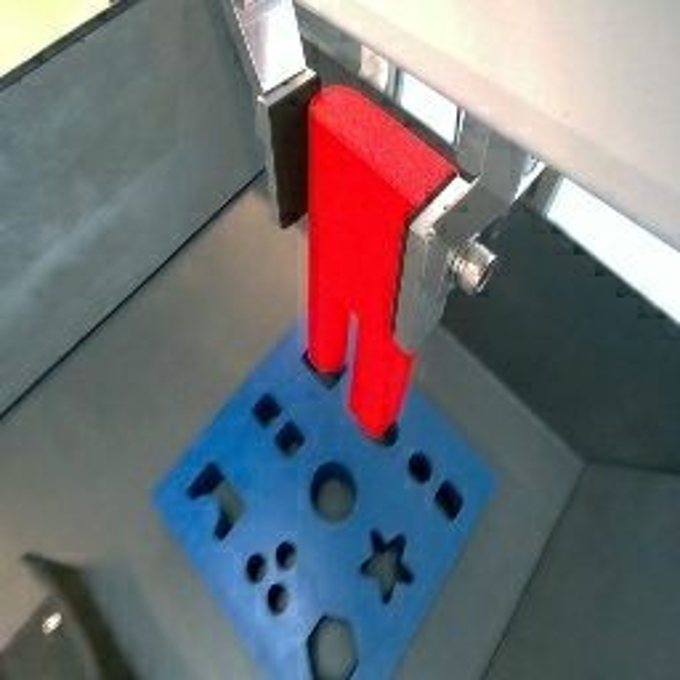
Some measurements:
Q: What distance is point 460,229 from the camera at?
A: 0.104 m
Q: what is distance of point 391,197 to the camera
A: 0.117 m
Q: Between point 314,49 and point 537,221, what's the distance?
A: 0.283 m
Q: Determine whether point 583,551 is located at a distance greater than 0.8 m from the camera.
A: no
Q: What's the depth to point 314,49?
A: 0.469 m
